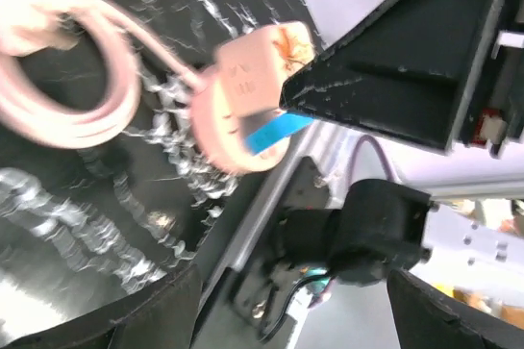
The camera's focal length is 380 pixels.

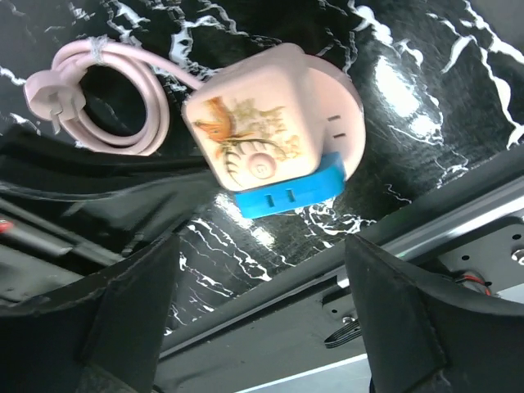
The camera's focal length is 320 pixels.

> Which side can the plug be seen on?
Left.
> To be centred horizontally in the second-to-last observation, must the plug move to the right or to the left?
Right.
